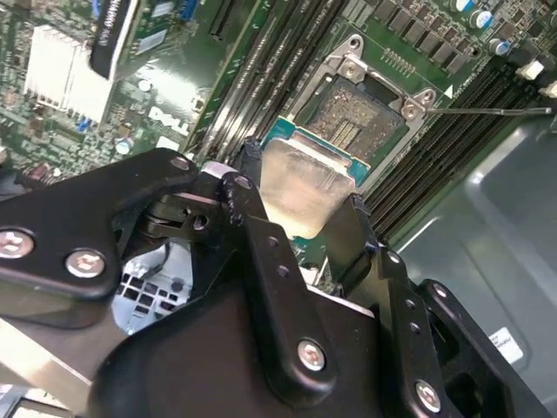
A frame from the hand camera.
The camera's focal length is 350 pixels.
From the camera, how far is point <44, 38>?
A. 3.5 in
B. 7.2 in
B

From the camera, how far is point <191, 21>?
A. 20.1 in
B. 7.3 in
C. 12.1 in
B

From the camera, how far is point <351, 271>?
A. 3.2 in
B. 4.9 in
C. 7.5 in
B

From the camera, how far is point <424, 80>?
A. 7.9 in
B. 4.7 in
A

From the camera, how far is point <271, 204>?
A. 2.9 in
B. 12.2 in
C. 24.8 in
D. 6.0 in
D

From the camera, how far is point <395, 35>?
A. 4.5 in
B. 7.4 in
B

